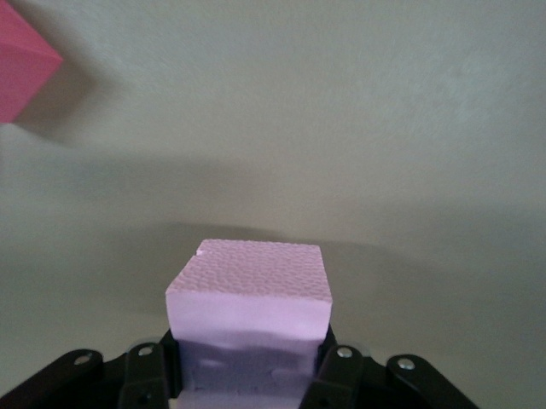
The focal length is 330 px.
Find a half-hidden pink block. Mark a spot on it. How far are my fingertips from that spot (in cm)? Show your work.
Where the fingertips would meet: pixel (254, 333), depth: about 16.4 cm
Half-hidden pink block: pixel (249, 302), depth: about 12.4 cm
Forward = object depth - fingertip depth = 12.4 - 16.4 = -4.0 cm
Right of the fingertips: about 0.1 cm
Down from the fingertips: about -2.7 cm
Straight-line distance = sqrt(forward^2 + right^2 + down^2) = sqrt((-4.0)^2 + 0.1^2 + (-2.7)^2) = 4.8 cm
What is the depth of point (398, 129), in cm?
21.2
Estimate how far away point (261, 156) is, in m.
0.220
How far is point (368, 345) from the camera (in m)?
0.249
